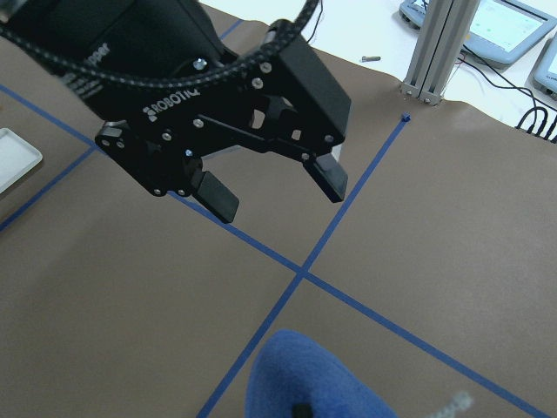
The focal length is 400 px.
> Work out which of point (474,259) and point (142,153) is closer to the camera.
I'd say point (142,153).
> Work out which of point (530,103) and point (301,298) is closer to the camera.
I'd say point (301,298).
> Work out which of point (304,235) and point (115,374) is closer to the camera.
I'd say point (115,374).
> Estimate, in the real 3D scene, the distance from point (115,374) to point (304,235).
It's about 29.1 cm.
